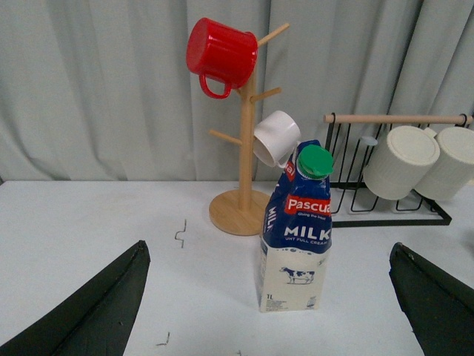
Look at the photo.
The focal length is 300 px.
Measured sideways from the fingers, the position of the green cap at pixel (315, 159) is 6.2 cm to the right.
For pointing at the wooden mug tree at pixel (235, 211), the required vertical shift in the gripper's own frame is down.
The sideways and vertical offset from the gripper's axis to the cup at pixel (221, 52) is 2.7 cm to the left and 2.8 cm up.
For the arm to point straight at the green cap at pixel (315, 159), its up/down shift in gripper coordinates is 4.6 cm down.
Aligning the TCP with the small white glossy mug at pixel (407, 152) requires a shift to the right.
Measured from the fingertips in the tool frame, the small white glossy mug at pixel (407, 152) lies 23.5 cm to the right, 10.3 cm down and 30.6 cm forward.
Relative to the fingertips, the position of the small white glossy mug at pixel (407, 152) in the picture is higher.
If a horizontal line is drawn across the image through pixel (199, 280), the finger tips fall above it.
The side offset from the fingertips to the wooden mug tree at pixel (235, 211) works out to 1.0 cm to the left.
